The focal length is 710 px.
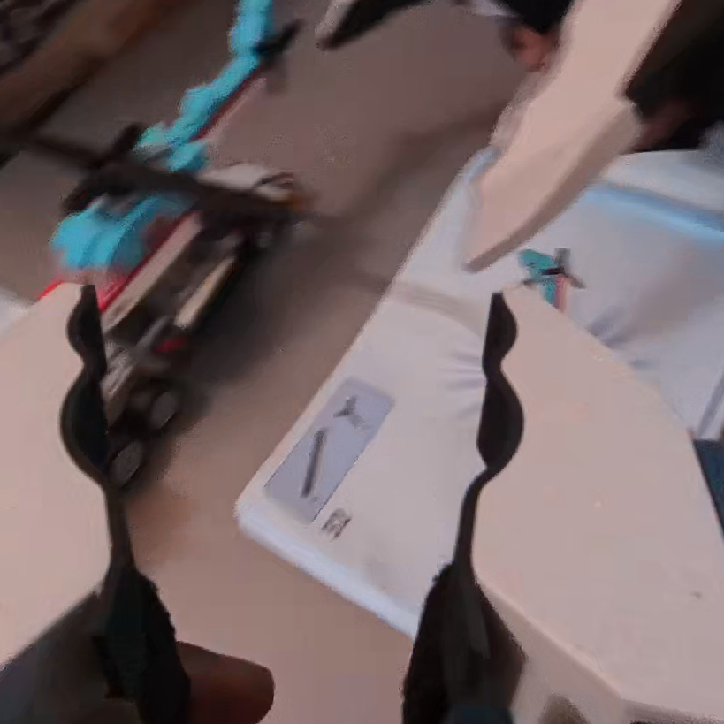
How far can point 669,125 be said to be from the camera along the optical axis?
7.98 inches

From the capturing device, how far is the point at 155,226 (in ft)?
0.777

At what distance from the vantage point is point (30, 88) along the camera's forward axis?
36.5 centimetres

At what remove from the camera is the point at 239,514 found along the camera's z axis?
24.9 centimetres

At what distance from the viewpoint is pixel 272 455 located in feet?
0.850

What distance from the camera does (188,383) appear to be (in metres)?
0.281

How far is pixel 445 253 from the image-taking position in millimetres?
297
